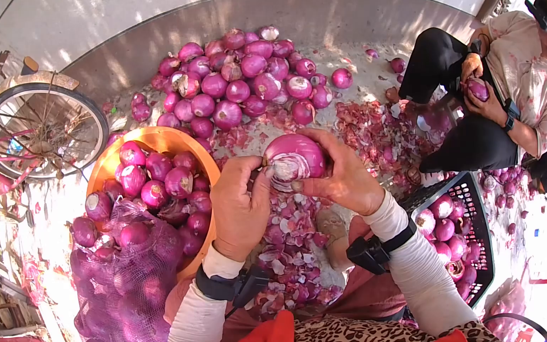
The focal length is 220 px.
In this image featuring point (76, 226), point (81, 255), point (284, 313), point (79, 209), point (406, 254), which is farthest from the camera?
point (79, 209)

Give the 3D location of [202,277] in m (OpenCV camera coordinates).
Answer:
(-0.086, 0.133, 0.236)

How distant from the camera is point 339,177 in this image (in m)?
0.250

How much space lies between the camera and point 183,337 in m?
0.212

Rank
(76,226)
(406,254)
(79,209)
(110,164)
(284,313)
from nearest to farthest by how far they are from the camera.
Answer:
(406,254)
(284,313)
(76,226)
(110,164)
(79,209)

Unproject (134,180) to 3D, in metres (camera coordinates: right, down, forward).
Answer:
(-0.391, 0.029, 0.520)

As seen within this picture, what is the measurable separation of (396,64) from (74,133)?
69.03 inches

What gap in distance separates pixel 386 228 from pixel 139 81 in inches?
42.59

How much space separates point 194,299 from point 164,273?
272 mm

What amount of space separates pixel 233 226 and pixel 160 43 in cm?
85.0

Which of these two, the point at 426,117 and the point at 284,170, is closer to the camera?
the point at 284,170

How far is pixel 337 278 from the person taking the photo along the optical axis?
0.685 m

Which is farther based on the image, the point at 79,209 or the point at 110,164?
the point at 79,209

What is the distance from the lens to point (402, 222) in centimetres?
24.3

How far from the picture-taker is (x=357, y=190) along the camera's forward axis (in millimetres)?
238

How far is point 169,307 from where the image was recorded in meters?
0.281

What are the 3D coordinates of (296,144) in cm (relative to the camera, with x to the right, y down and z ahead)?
(2.8, -3.2, 26.0)

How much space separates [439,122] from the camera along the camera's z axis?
0.821 m

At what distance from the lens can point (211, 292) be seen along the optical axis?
23.2 centimetres

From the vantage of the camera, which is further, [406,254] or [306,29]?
[306,29]

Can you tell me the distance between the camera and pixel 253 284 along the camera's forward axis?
0.264m

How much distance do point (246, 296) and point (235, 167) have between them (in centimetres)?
18.5

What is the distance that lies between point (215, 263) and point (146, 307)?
30.6cm
